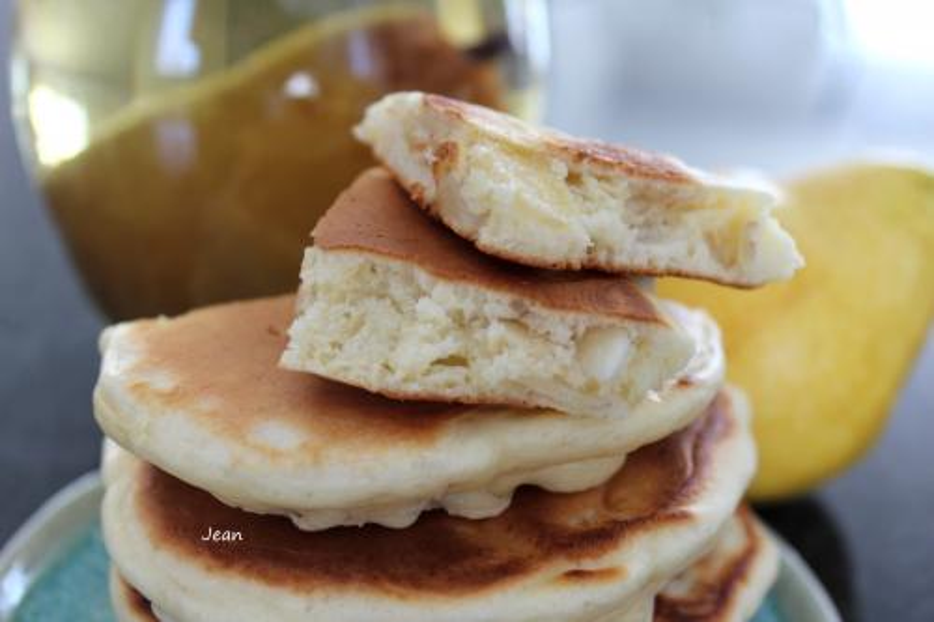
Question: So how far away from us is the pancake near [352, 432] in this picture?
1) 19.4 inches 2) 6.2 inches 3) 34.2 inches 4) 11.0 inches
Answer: 4

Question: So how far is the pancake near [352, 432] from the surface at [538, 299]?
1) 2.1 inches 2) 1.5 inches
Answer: 2

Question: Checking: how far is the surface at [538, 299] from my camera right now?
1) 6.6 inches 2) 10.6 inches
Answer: 2

